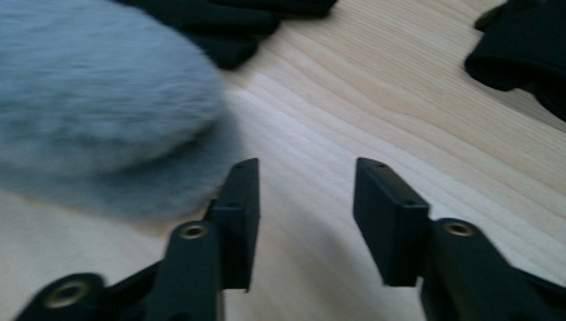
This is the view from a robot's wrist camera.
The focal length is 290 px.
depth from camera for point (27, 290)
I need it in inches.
4.8 inches
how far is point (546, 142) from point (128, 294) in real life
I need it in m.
0.187 meters
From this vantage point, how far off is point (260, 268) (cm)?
12.2 centimeters
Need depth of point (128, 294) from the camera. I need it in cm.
6.1 centimeters
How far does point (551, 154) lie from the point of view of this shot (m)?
0.139 meters
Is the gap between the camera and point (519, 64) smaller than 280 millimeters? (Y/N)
Y
